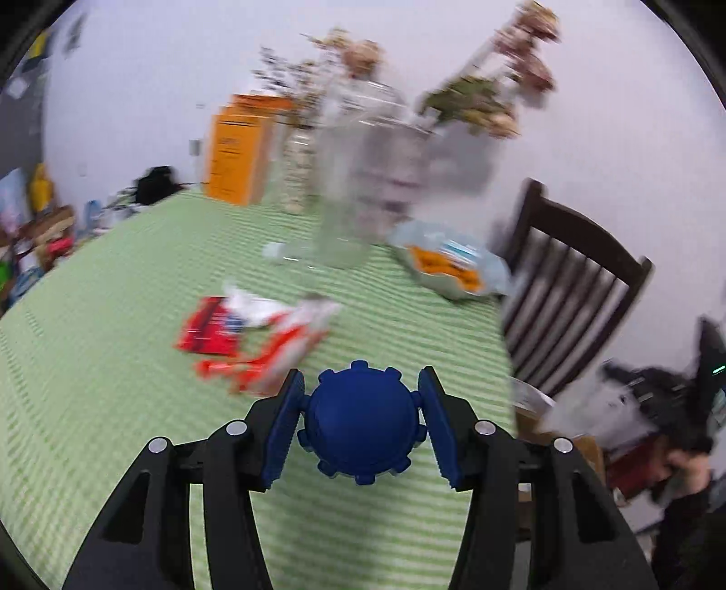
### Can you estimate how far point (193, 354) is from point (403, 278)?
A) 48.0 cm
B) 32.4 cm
B)

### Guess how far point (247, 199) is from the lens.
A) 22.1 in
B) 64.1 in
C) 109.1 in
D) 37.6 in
A)

